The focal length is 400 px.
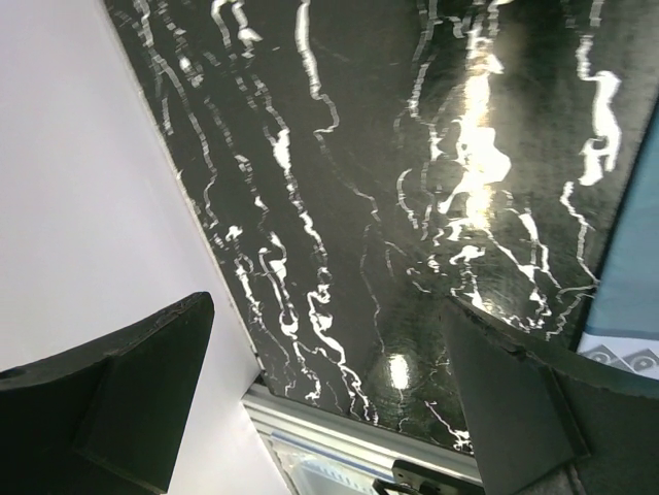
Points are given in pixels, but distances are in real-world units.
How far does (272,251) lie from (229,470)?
1.192 ft

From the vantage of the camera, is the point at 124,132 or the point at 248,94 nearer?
the point at 248,94

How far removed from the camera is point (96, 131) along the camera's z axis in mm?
326

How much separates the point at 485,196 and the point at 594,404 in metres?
0.174

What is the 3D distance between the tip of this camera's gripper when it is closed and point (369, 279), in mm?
155

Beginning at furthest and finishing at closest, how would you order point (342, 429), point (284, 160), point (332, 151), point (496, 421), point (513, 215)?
point (342, 429), point (284, 160), point (332, 151), point (513, 215), point (496, 421)

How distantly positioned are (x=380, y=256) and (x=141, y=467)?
209 mm

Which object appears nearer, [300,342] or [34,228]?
[34,228]

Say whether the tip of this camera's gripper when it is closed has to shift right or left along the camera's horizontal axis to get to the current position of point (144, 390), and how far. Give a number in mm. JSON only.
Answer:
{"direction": "left", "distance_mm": 43}

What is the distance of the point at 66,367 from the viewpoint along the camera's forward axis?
7.7 cm

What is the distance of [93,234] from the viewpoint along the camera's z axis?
335 millimetres

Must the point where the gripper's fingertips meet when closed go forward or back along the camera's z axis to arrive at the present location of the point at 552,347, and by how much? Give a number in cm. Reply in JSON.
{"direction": "back", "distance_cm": 5.4}

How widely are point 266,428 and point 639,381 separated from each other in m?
0.550

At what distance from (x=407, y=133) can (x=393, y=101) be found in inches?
0.74

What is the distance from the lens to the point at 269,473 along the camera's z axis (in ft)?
2.011

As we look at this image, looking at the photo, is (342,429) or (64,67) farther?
(342,429)

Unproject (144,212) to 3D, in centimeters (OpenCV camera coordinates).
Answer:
(-17.3, -3.6, 37.2)

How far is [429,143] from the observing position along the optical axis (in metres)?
0.220

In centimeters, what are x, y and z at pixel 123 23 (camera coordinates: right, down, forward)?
(-14.0, -15.3, 26.7)

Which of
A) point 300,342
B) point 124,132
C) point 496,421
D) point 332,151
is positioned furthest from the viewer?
point 300,342

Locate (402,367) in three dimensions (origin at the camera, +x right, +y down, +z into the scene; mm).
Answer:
(61, 99, 344)

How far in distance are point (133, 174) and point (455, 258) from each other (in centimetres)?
28.0

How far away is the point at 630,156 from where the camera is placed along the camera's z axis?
0.593ft

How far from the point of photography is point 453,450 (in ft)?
1.250

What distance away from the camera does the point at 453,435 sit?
367 millimetres

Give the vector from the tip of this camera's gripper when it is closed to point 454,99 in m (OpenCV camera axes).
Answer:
(0.064, -0.096, 0.052)

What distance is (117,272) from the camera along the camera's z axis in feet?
1.177
